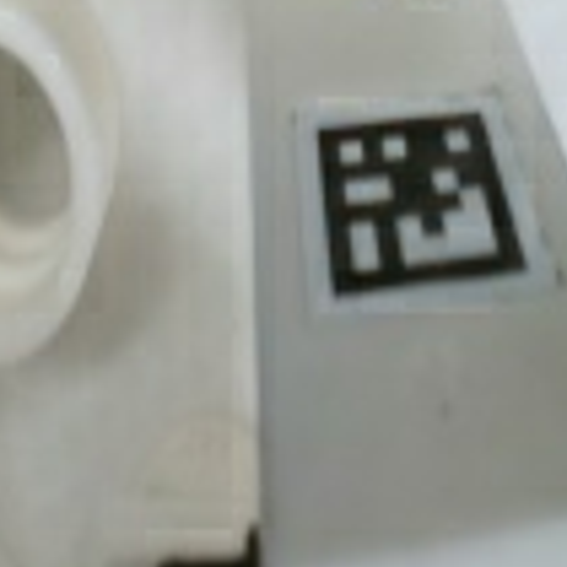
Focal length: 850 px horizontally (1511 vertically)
<question>camera to the spot at (240,94) distance pls
I need it in centimeters. Just the number.</question>
<answer>15.7</answer>
<question>Is the spot at (132,29) more remote from the camera than the spot at (369,78)?</question>
<answer>Yep</answer>
<question>I want to know how far the spot at (78,229) is from the camera. I need it in centimeters. Just the number.</question>
<answer>13.9</answer>
<question>i need the depth for the spot at (418,288)
I need it in centimeters. Just the number.</question>
<answer>8.1</answer>
<question>Work out whether the spot at (467,186) or the spot at (29,207) is the more distant one.</question>
<answer>spot at (29,207)</answer>
<question>Please give distance of the spot at (78,229) from the spot at (240,94). I need it in centimeters. Just the number.</question>
<answer>3.3</answer>
